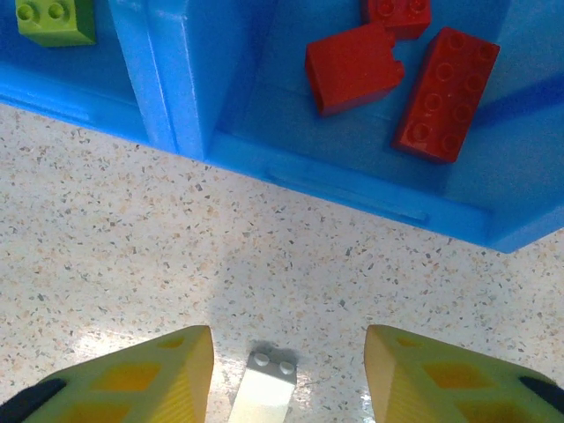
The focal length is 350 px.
**Question:** So how far away from us is the spot at (486, 278) in this picture?
**Answer:** 8.1 inches

**Question:** Could you estimate how far the white lego at pixel (264, 392) is from the camera?
**Answer:** 7.9 inches

**Question:** Camera-to-spot at (511, 48) range?
**Answer:** 6.9 inches

**Question:** If I'm looking through this camera, how far away is the spot at (532, 377)?
**Answer:** 2.5 inches

**Question:** What distance separates the spot at (295, 211) from the camera?
**Answer:** 8.2 inches

**Question:** How much distance lies between the spot at (99, 385) and the white lego at pixel (264, 392), point to point?
**Answer:** 6.1 inches

**Question:** I want to know how far the spot at (224, 197) is from the camera.
**Answer:** 8.2 inches

**Question:** Straight-line distance, the spot at (532, 377) to the spot at (295, 211)?
**Answer:** 6.0 inches

